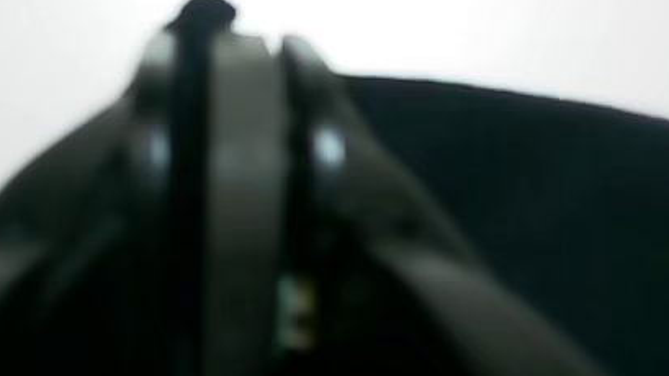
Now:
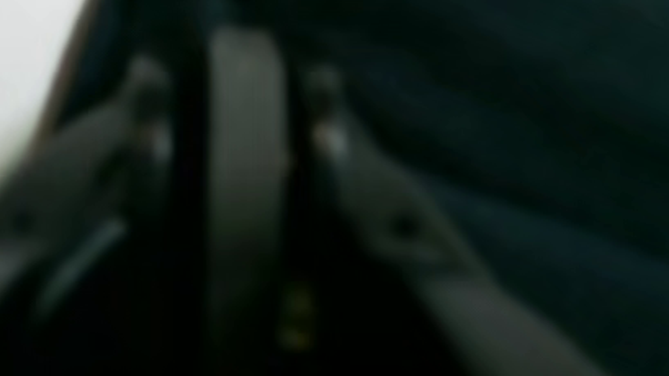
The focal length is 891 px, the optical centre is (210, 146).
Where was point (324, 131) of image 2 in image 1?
on the gripper
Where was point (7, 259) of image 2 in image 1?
on the gripper
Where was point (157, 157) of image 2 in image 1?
on the gripper
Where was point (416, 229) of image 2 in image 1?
on the gripper
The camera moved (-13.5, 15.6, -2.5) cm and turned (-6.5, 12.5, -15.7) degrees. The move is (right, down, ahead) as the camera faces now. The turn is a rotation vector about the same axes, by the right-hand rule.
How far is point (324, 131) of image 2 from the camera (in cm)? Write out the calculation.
Match in image 1: it moves with the camera, so can't triangulate
Estimated depth ≈ 10.4 cm
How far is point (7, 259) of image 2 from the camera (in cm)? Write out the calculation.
Match in image 1: it moves with the camera, so can't triangulate
Estimated depth ≈ 8.3 cm
